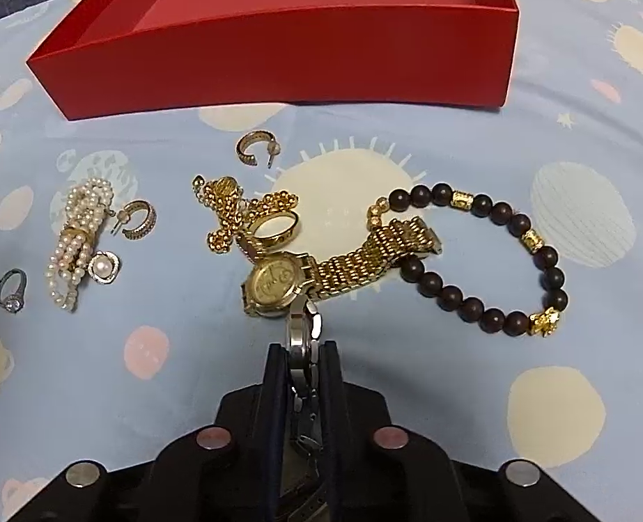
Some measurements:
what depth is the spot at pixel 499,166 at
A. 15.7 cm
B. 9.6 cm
A
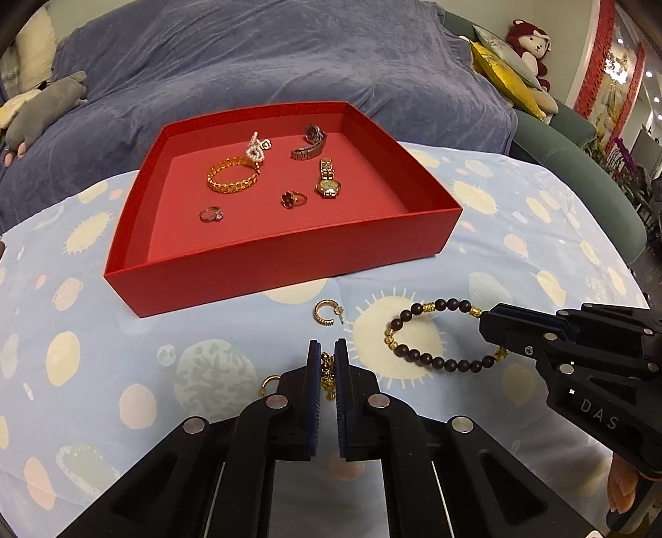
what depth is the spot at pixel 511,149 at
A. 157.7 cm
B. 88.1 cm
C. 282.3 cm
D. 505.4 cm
B
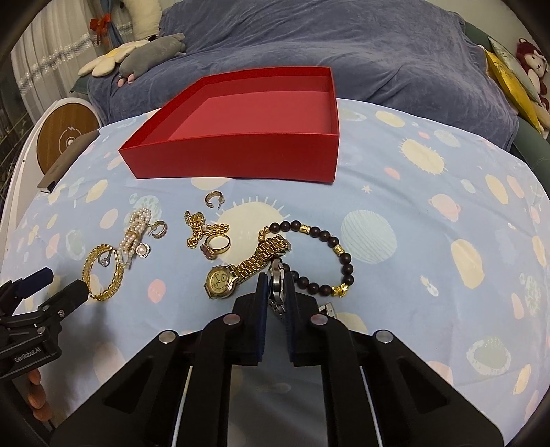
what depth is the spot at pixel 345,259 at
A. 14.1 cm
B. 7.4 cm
A
